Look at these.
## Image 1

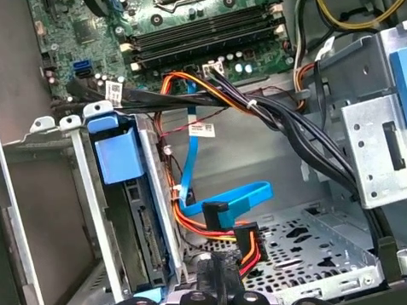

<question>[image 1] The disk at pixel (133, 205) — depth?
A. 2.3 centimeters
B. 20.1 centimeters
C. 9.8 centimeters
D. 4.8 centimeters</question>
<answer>B. 20.1 centimeters</answer>
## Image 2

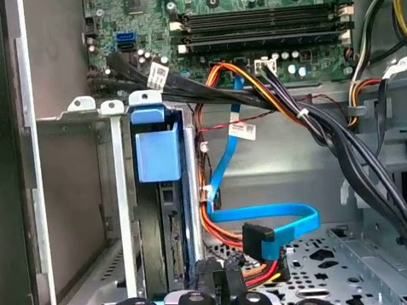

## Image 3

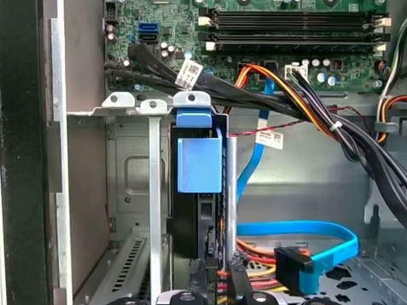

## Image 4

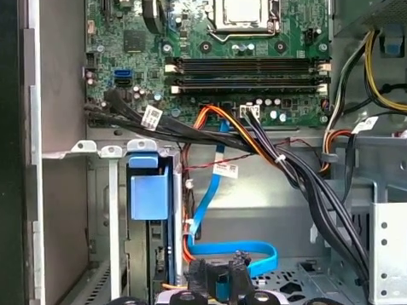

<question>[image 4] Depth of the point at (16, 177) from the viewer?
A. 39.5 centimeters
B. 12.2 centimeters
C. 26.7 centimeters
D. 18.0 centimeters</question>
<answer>D. 18.0 centimeters</answer>
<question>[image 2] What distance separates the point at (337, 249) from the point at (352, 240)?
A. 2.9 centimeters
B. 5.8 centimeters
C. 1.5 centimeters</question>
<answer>A. 2.9 centimeters</answer>
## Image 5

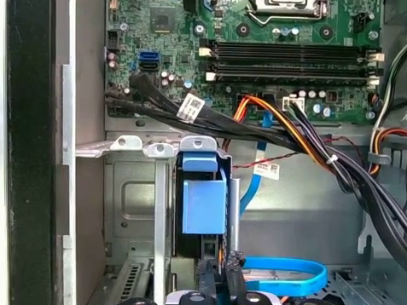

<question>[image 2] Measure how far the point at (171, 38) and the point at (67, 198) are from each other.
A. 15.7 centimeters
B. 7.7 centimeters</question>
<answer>A. 15.7 centimeters</answer>
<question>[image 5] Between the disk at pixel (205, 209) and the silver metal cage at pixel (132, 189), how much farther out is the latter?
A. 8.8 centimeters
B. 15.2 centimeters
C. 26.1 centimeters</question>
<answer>B. 15.2 centimeters</answer>
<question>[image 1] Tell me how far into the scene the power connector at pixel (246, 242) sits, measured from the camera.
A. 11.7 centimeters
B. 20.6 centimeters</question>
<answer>B. 20.6 centimeters</answer>
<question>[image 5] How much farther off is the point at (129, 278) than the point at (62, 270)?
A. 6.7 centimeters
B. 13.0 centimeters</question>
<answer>B. 13.0 centimeters</answer>
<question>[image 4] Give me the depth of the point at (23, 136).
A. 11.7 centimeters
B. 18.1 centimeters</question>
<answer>B. 18.1 centimeters</answer>
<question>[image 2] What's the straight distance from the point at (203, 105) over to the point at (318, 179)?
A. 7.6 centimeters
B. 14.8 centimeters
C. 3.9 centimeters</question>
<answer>B. 14.8 centimeters</answer>
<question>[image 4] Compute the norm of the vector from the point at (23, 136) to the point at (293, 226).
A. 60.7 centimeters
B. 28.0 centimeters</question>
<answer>B. 28.0 centimeters</answer>
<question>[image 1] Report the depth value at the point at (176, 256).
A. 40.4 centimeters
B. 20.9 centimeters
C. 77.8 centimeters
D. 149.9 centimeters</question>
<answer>B. 20.9 centimeters</answer>
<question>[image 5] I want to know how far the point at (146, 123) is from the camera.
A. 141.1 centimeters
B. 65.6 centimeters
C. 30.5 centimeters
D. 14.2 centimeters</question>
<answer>C. 30.5 centimeters</answer>
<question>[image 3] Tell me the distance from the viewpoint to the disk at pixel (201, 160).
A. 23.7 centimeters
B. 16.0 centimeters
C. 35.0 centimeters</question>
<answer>B. 16.0 centimeters</answer>
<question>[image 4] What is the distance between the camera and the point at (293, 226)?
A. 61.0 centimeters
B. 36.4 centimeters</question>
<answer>B. 36.4 centimeters</answer>
